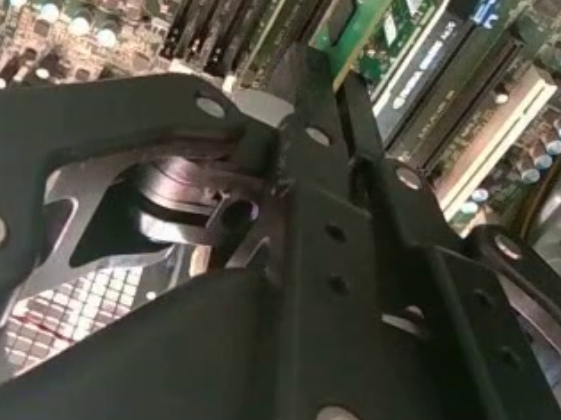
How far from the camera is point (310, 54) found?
16.1 cm

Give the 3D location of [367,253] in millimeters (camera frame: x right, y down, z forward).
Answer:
(12, 6, 96)

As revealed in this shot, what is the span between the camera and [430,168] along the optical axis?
333 millimetres

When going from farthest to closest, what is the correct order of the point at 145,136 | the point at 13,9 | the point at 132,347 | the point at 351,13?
the point at 13,9, the point at 351,13, the point at 145,136, the point at 132,347

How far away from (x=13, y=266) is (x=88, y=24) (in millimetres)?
248

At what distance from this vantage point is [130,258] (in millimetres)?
112

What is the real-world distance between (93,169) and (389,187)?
0.180 ft

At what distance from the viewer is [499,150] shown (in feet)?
1.040

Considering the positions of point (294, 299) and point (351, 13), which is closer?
point (294, 299)

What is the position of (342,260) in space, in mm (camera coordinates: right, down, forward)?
(8, 6, 92)

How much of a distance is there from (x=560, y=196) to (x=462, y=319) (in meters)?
0.264

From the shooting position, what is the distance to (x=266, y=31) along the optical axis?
30.0 centimetres

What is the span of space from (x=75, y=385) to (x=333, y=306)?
0.030 m

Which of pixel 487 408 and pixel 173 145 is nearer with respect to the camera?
pixel 487 408

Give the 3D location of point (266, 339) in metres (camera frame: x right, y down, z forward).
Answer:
(-0.002, 0.014, 0.081)

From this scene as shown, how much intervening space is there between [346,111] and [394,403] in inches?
3.35

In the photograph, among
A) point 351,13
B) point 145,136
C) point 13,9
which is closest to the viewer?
point 145,136

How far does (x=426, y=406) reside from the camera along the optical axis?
87 mm

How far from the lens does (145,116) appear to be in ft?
0.345

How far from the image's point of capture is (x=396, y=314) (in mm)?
106

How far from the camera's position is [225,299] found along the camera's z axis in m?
0.087
